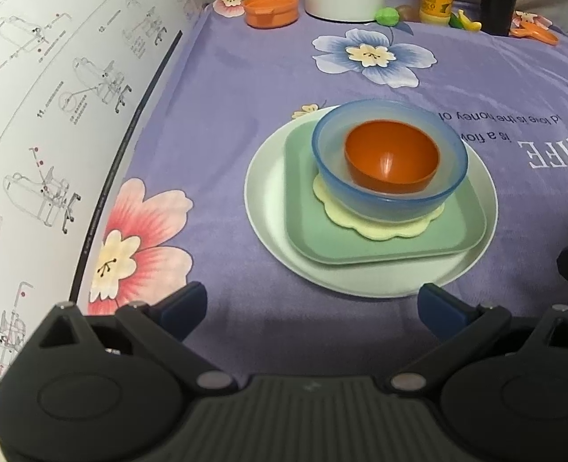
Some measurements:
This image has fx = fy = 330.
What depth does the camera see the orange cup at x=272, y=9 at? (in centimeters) Maybe 41 centimeters.
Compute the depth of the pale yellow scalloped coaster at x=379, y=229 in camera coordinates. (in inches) Depth: 8 inches.
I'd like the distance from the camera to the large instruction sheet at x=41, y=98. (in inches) I'd say 10 inches.
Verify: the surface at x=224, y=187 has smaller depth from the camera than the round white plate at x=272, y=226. no
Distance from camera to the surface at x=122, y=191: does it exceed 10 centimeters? yes
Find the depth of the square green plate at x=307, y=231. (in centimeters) It's roughly 22 centimeters from the lens.
